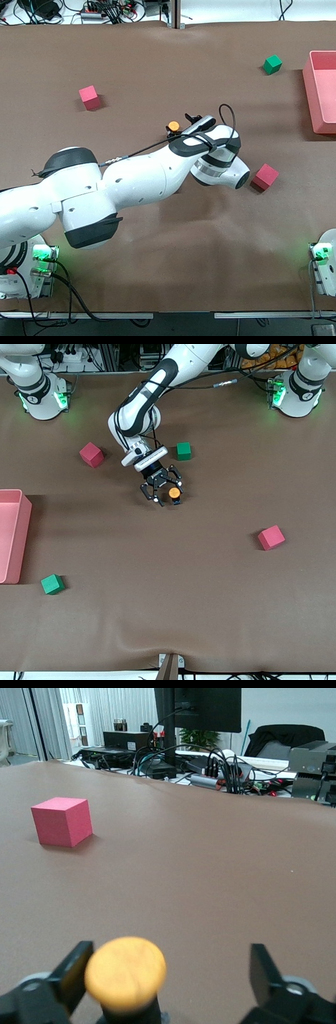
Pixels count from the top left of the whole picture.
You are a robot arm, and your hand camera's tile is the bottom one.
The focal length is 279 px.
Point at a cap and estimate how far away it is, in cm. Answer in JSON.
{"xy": [126, 972], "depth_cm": 12.0}
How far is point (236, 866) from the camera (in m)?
0.370
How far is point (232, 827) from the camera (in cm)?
49.5
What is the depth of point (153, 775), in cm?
90.6
